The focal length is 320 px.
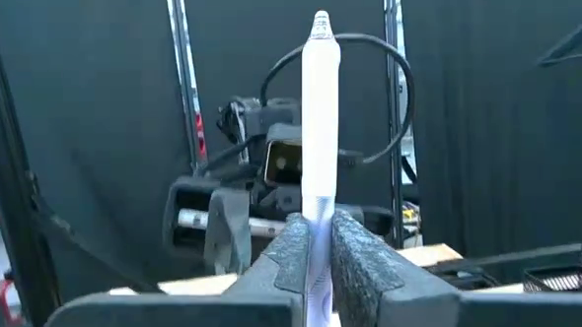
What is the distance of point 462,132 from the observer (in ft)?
4.49

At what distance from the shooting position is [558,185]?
140.2 centimetres

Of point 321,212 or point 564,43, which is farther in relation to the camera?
point 564,43

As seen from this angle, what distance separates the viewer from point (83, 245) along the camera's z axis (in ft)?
1.60

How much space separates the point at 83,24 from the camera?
3.817 ft

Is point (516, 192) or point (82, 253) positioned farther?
point (516, 192)

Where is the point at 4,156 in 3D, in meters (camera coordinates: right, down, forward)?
(-0.399, -0.010, 0.432)

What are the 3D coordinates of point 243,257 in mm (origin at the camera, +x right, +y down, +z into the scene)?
(-31, 61, 205)

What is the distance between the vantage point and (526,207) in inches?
55.84

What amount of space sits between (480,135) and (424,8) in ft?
1.90

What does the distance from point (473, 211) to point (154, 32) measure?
5.001 feet

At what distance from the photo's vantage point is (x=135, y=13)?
1175 millimetres

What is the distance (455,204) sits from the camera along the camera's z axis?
1424 millimetres

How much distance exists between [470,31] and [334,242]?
1518 millimetres

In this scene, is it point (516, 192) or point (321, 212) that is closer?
point (321, 212)

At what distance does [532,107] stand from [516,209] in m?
0.44

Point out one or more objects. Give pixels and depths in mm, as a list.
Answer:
- pale slim pen [320,129]: 98 mm

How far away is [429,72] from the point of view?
1334 mm
